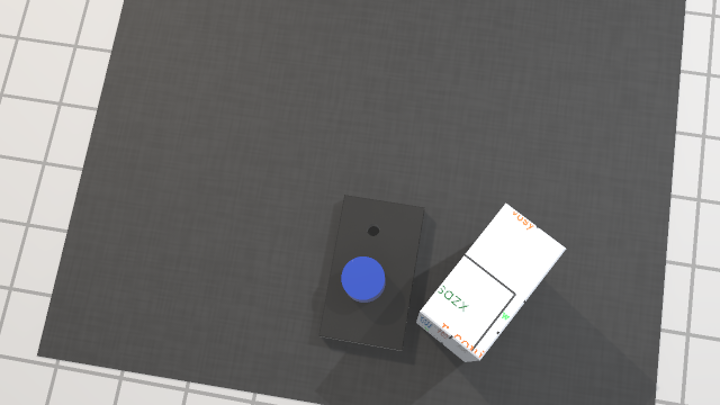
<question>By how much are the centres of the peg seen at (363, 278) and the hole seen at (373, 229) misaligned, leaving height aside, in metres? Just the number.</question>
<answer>0.029</answer>
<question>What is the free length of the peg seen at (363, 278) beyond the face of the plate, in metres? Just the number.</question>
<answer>0.017</answer>
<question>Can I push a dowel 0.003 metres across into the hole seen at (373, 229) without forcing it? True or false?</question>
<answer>True.</answer>
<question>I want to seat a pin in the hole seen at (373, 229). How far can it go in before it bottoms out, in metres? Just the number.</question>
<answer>0.008</answer>
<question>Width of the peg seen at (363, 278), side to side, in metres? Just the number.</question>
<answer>0.023</answer>
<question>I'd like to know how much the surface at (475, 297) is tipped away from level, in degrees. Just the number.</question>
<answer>0</answer>
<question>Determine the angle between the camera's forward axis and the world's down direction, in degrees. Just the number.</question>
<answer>13</answer>
